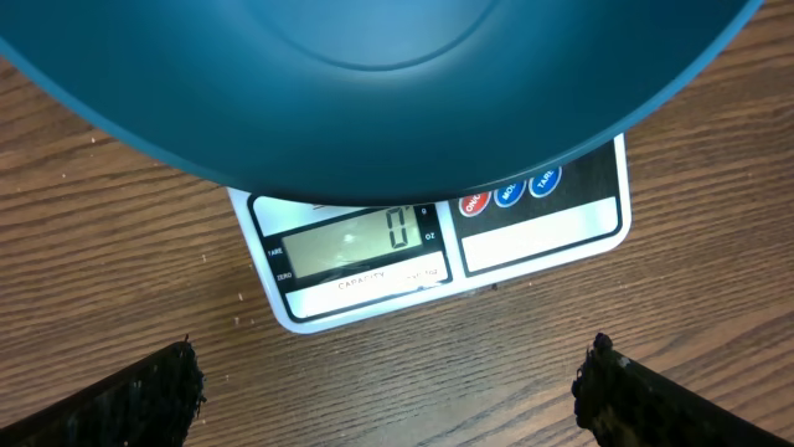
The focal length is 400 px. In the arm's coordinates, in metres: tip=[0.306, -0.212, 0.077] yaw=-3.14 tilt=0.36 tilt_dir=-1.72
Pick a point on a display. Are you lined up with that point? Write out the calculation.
Display: pixel (379, 234)
Going straight down, the gripper lands at: (386, 291)
Offset right in the image ≈ -0.004 m
Offset up in the image ≈ 0.024 m
Image right, in the arm's axes = (cos(yaw), sin(yaw)) = (cos(-3.14), sin(-3.14)) = (-1.000, -0.002)
Image up, in the arm's axes = (-sin(yaw), cos(yaw)) = (0.002, -1.000)
Move = offset right * image right + offset up * image up = -0.004 * (-1.000, -0.002) + 0.024 * (0.002, -1.000) = (0.004, -0.024) m
Target = tip + move = (0.306, -0.212) + (0.004, -0.024) = (0.310, -0.236) m
Length of the move = sqrt(0.004^2 + (-0.024)^2) = 0.024 m
Lined up (within 0.02 m)? 0.024 >= 0.02, so no
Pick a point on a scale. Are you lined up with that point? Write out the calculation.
Scale: pixel (354, 262)
Going straight down, the gripper lands at: (386, 291)
Offset right in the image ≈ -0.013 m
Offset up in the image ≈ 0.012 m
Image right, in the arm's axes = (cos(yaw), sin(yaw)) = (cos(-3.14), sin(-3.14)) = (-1.000, -0.002)
Image up, in the arm's axes = (-sin(yaw), cos(yaw)) = (0.002, -1.000)
Move = offset right * image right + offset up * image up = -0.013 * (-1.000, -0.002) + 0.012 * (0.002, -1.000) = (0.013, -0.012) m
Target = tip + move = (0.306, -0.212) + (0.013, -0.012) = (0.319, -0.224) m
Length of the move = sqrt(0.013^2 + (-0.012)^2) = 0.018 m
Lined up (within 0.02 m)? 0.018 < 0.02, so yes
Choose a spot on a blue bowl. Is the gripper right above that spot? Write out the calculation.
Blue bowl: pixel (320, 101)
Going straight down, the gripper lands at: (386, 291)
Offset right in the image ≈ -0.023 m
Offset up in the image ≈ 0.070 m
Image right, in the arm's axes = (cos(yaw), sin(yaw)) = (cos(-3.14), sin(-3.14)) = (-1.000, -0.002)
Image up, in the arm's axes = (-sin(yaw), cos(yaw)) = (0.002, -1.000)
Move = offset right * image right + offset up * image up = -0.023 * (-1.000, -0.002) + 0.070 * (0.002, -1.000) = (0.023, -0.070) m
Target = tip + move = (0.306, -0.212) + (0.023, -0.070) = (0.329, -0.282) m
Length of the move = sqrt(0.023^2 + (-0.070)^2) = 0.074 m
Lined up (within 0.02 m)? 0.074 >= 0.02, so no
